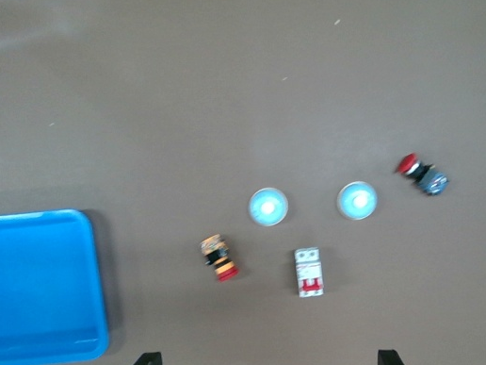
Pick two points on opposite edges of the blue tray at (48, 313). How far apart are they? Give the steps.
Real span ≈ 25.7 cm
Opposite edges: (35, 213), (50, 362)
Apparent span = sqrt((50 - 35)^2 + (362 - 213)^2) = 150 px
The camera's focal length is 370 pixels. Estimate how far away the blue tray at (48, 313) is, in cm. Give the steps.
Depth = focal length * real span / apparent span = 370 * 25.7 / 150 = 63.4 cm
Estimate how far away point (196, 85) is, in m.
0.610
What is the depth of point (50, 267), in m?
0.636
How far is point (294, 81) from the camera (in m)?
0.610
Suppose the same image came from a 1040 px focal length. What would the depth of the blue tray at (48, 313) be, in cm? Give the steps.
Depth = focal length * real span / apparent span = 1040 * 25.7 / 150 = 178.2 cm
